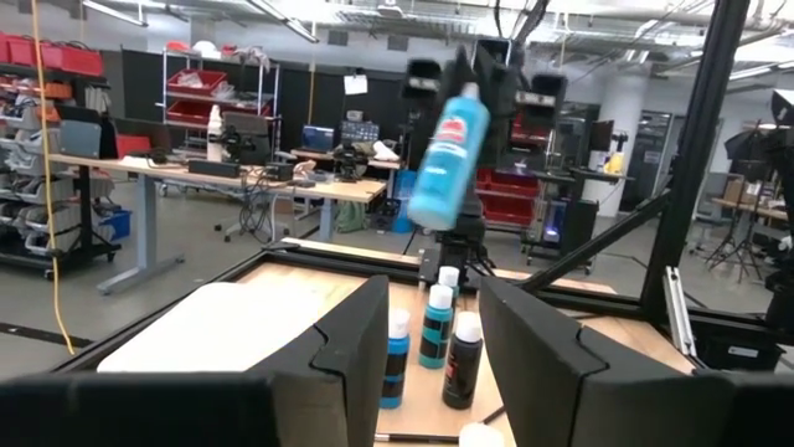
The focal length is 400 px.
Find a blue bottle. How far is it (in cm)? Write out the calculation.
Location: (437, 327)
Edges: (429, 368), (444, 286)
Span in pixels = sqrt((444 - 429)**2 + (368 - 286)**2) = 83 px
True span ~ 10.3 cm
Depth = focal length * true span / span in pixels = 400 * 10.3 / 83 = 49.6 cm
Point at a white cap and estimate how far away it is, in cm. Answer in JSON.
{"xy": [469, 327], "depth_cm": 40.9}
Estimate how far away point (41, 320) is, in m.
2.003
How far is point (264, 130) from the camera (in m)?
3.128
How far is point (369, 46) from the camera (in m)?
4.922
